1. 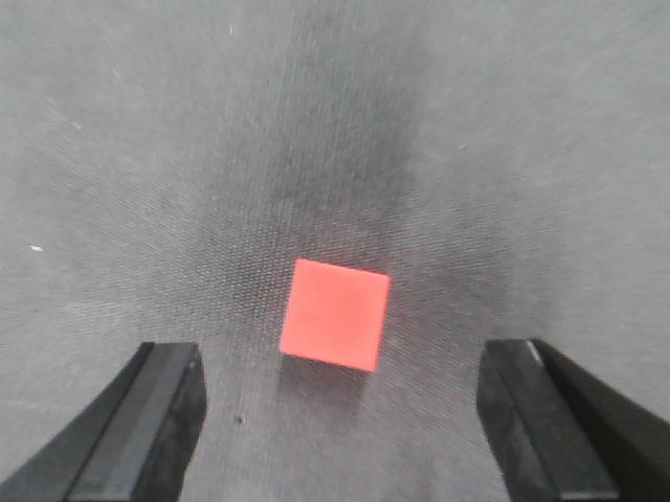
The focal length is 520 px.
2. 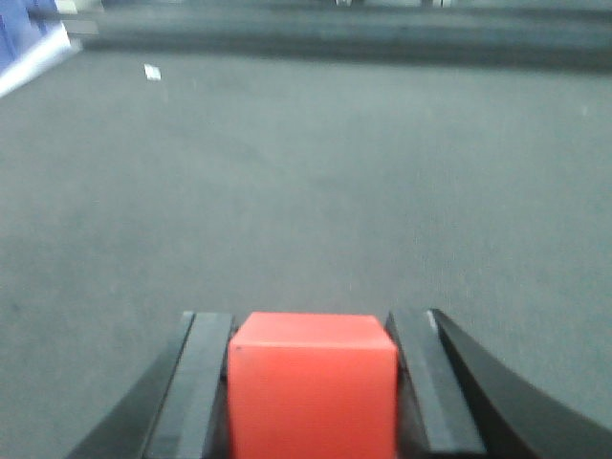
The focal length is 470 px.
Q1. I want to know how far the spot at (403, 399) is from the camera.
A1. 0.093 metres

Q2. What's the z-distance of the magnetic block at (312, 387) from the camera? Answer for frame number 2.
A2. 0.095 metres

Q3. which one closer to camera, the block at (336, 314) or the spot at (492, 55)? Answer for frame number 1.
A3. the block at (336, 314)

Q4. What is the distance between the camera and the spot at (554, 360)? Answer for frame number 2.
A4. 0.419 metres

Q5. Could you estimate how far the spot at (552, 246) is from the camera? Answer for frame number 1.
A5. 0.217 metres

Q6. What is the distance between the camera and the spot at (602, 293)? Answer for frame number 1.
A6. 0.214 metres

